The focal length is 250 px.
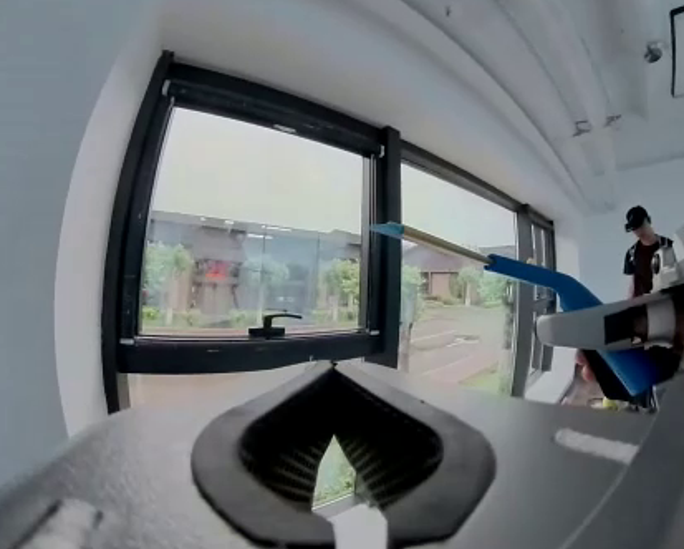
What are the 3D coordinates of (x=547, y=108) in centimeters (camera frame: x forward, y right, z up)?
(88.7, 104.7, 78.8)

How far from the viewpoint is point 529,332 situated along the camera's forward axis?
5.989ft

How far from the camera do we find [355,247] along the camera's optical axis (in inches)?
38.67

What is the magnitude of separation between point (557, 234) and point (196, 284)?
3.327 metres

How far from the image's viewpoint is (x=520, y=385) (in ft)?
5.973

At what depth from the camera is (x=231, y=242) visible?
728 millimetres

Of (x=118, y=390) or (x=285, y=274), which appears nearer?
(x=118, y=390)

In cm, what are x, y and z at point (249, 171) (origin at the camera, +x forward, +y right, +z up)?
(75.2, -30.9, 33.8)

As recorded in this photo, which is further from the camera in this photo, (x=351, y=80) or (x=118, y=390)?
(x=351, y=80)

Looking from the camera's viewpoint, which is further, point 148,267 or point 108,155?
point 148,267

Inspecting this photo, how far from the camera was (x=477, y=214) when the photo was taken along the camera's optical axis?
4.889 ft

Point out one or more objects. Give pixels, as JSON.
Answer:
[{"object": "person", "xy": [645, 259]}, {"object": "squeegee", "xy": [573, 291]}]

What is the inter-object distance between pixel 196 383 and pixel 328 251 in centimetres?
62.4

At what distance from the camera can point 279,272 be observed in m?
0.815

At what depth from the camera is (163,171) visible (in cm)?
60.2

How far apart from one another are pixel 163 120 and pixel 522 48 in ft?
4.162

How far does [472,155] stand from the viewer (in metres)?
1.153

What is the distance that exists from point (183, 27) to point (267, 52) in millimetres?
259
